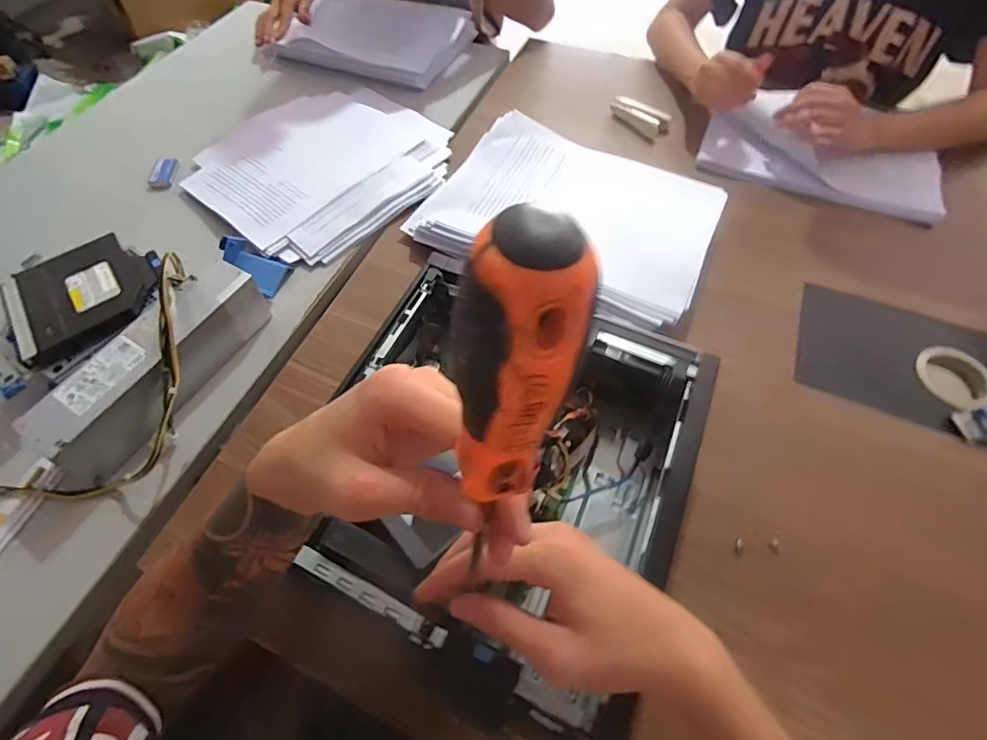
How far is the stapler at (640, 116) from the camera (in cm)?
79.9
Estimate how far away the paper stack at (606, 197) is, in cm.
63.6
